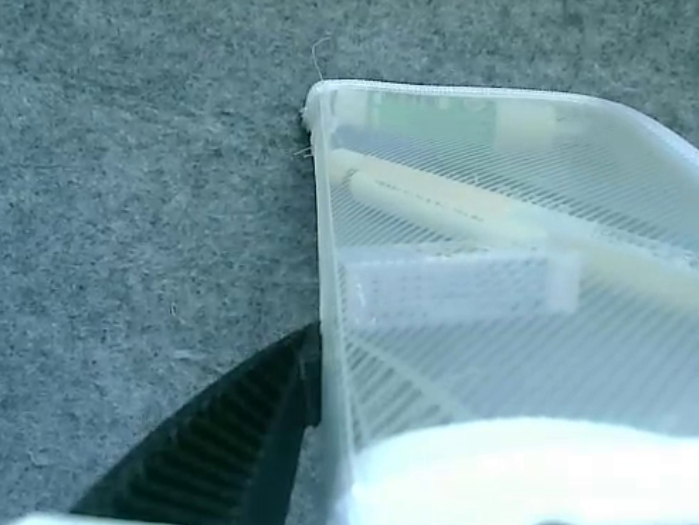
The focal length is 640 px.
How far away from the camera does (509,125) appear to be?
9.32 inches

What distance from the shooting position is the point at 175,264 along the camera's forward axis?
0.829 ft

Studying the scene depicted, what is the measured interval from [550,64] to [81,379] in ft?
0.73

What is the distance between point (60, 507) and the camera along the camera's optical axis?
265 mm

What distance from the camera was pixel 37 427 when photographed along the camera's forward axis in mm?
261

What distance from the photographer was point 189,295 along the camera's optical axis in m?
0.25

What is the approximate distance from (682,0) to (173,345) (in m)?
0.24

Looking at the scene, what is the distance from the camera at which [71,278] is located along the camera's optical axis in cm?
25.3

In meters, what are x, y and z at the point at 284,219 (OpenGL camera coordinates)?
(-0.026, 0.017, -0.251)

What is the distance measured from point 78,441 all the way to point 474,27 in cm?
22.6

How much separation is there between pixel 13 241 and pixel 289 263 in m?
0.11

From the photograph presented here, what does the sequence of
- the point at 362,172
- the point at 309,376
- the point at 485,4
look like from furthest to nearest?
the point at 485,4, the point at 362,172, the point at 309,376

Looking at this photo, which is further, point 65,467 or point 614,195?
point 65,467

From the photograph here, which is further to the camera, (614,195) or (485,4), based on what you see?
(485,4)

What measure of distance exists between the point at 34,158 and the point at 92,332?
0.07m

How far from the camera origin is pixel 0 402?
26.0 cm

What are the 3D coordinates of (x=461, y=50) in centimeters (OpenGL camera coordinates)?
(4.3, 8.1, -24.3)

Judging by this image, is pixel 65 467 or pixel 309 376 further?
pixel 65 467

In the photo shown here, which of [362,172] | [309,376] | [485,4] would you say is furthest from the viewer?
[485,4]

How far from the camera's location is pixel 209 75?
0.24 metres

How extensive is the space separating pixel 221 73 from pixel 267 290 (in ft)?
0.28

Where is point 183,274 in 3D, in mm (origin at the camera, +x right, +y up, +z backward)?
(-66, -5, -253)

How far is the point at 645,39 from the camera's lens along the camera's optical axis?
24.3 cm
